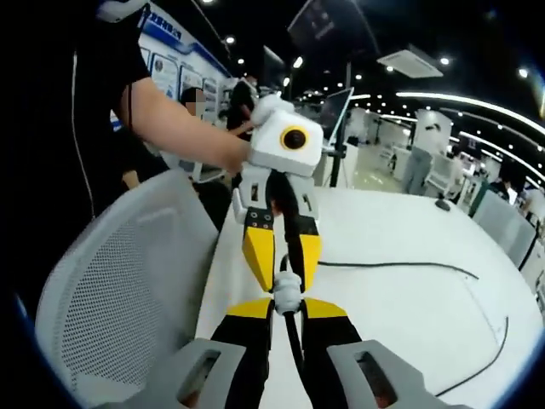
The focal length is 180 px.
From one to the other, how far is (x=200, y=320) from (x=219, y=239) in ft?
0.628

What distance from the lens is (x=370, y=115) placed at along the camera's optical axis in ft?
15.558

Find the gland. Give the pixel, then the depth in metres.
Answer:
[287,291], 0.111 metres

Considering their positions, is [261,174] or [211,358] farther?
[261,174]

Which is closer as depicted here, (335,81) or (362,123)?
(335,81)

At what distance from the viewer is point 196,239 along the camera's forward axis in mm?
310

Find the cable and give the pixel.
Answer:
(295, 342)

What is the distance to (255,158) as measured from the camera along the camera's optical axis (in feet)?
0.599

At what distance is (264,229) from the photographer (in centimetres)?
14.1

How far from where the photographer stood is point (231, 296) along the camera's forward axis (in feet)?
0.812

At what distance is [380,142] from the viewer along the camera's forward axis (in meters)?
4.648

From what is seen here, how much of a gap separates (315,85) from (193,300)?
5.989 metres

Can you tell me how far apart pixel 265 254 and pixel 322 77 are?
227.87 inches

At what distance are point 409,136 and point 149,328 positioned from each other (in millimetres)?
5942

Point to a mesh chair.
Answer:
(110, 280)

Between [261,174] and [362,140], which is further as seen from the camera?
[362,140]

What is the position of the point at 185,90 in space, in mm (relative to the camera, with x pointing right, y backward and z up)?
(-1388, -1956, 1784)

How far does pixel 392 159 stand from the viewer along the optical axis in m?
3.704

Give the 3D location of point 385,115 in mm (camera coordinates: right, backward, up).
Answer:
(3561, -4658, 3220)

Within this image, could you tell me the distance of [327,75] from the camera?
3983mm
